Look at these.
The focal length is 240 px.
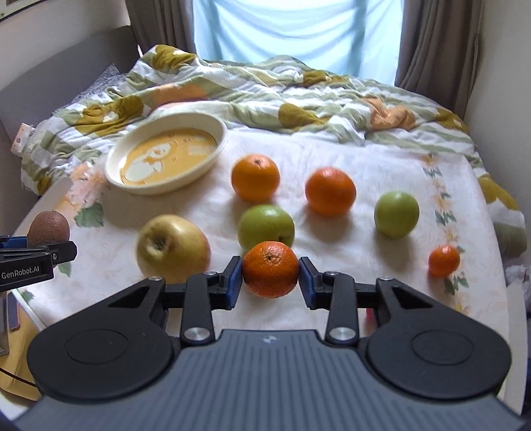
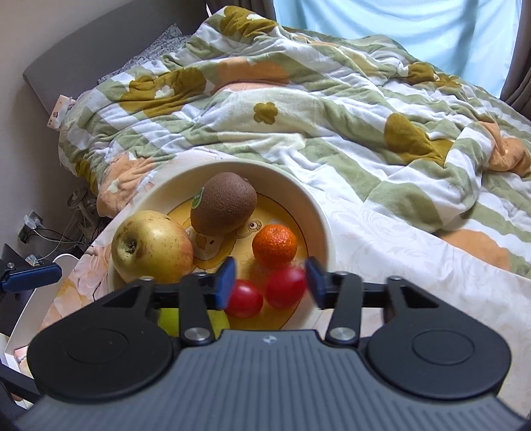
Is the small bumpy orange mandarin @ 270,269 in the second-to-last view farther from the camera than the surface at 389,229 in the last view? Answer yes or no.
No.
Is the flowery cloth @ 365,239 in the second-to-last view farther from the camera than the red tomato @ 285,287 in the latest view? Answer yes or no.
Yes.
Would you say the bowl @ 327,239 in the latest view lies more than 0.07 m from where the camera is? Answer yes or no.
Yes.
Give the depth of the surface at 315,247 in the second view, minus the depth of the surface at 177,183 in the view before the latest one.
-0.101 m.
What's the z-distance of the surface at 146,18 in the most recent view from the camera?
0.868 m.
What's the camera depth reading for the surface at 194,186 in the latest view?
0.248 m.
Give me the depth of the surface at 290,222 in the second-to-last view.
0.222 m.
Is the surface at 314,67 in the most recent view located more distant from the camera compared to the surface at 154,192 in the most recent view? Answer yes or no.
Yes.
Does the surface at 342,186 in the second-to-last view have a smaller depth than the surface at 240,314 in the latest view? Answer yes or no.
No.
